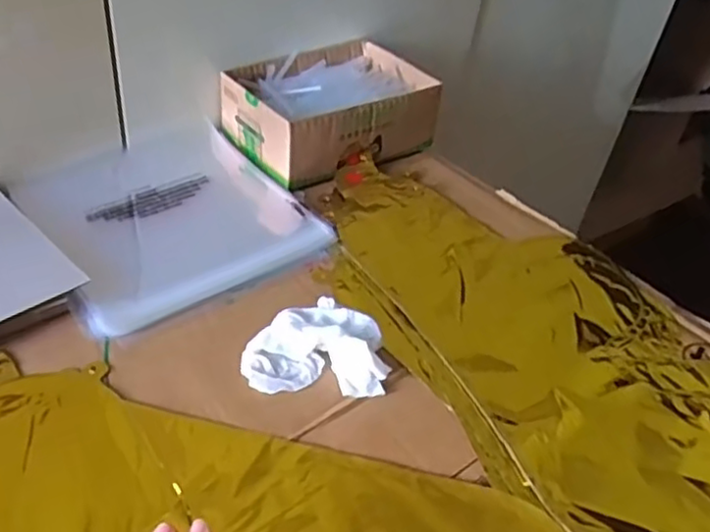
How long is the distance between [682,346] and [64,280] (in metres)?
0.472

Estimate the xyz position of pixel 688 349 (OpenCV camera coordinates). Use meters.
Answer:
(0.253, 0.064, 0.527)

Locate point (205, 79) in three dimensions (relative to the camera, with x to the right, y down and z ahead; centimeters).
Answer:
(-16.7, -20.9, 73.9)

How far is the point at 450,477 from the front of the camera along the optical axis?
0.413 meters

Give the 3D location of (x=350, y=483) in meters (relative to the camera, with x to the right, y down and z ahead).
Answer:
(-0.003, 0.130, 0.400)

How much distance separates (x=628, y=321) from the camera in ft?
1.761

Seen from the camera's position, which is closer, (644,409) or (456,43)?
(644,409)

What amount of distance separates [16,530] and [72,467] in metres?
0.044

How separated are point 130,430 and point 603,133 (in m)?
1.172

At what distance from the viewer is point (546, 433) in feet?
1.455

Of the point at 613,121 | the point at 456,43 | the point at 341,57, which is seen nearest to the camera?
the point at 341,57

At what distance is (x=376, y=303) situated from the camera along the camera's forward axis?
1.708ft

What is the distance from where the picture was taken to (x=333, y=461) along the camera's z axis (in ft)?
1.341

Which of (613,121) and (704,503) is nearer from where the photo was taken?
(704,503)

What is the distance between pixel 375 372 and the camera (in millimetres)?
451

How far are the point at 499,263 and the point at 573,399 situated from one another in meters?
0.156

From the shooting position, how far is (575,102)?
53.01 inches

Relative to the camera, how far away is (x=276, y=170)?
622 mm

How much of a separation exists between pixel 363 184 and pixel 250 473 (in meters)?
0.314

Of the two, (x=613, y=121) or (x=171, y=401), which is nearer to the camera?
(x=171, y=401)

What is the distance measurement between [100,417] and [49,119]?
405mm

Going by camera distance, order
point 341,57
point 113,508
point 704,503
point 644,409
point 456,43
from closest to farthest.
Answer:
point 113,508 → point 704,503 → point 644,409 → point 341,57 → point 456,43

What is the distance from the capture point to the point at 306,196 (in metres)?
0.624
